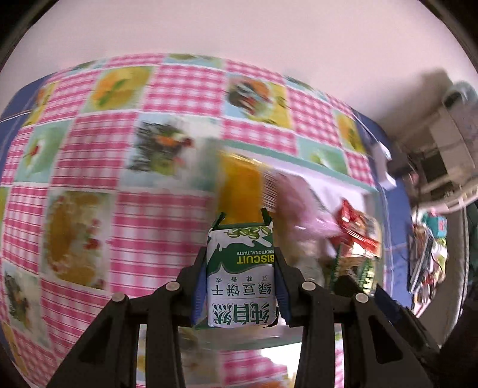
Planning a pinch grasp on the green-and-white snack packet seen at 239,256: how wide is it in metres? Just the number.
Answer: 0.04
